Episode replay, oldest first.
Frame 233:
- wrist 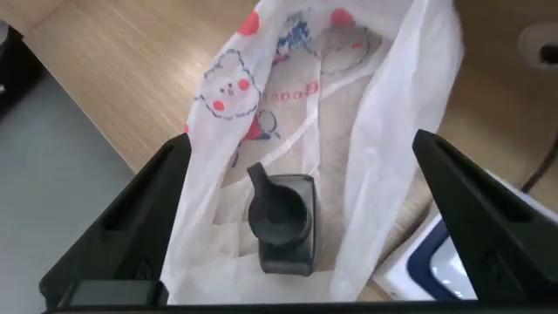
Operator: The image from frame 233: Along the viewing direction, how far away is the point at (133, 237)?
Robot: about 7 cm
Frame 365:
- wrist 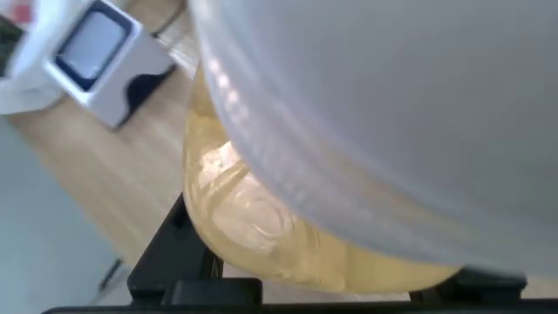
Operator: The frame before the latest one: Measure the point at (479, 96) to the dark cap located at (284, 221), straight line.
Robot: about 26 cm
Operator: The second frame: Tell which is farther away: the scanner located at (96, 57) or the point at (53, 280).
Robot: the point at (53, 280)
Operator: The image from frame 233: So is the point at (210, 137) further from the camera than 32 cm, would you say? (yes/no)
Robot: no
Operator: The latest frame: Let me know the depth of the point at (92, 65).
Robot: about 31 cm
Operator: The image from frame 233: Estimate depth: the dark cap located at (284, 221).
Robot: about 15 cm
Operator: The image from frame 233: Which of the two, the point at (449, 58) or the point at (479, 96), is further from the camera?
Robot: the point at (479, 96)
